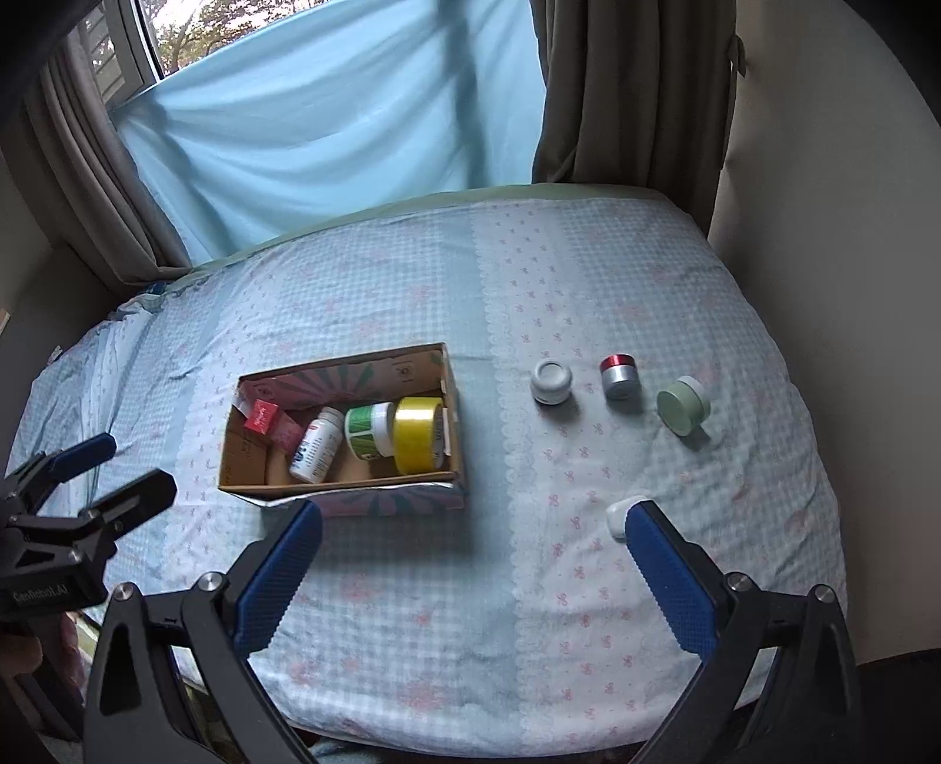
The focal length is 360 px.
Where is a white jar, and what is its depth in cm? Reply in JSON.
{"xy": [551, 382], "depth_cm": 44.7}
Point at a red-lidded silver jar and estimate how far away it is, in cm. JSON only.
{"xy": [619, 377], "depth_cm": 43.5}
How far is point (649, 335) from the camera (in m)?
0.51
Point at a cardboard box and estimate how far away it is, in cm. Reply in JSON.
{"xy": [246, 465], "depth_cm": 43.4}
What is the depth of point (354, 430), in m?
0.43
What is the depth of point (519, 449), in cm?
46.0
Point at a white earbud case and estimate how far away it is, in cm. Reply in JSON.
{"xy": [617, 518], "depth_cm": 38.7}
